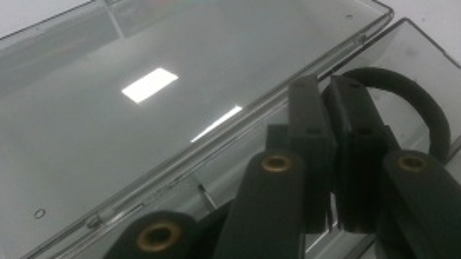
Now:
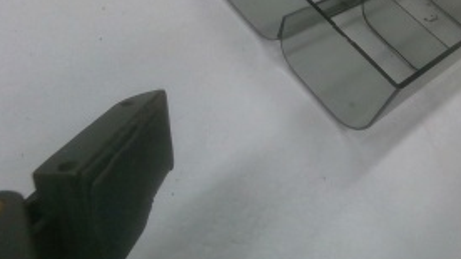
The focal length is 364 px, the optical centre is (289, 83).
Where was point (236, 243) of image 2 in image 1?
out of view
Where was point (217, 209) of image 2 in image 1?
out of view
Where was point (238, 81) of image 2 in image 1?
out of view
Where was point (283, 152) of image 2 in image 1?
out of view
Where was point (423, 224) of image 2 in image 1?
out of view
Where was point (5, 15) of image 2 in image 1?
out of view
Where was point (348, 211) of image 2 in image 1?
out of view
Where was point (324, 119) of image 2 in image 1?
out of view
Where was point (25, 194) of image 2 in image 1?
out of view
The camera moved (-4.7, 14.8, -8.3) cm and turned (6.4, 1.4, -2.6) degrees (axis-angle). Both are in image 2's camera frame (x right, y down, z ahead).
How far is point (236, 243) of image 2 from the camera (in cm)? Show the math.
Same point in image 1: out of view, so can't triangulate
Depth by eye ≈ 13.1 cm
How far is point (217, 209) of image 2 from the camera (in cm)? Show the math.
Same point in image 1: out of view, so can't triangulate
Depth by eye ≈ 13.6 cm
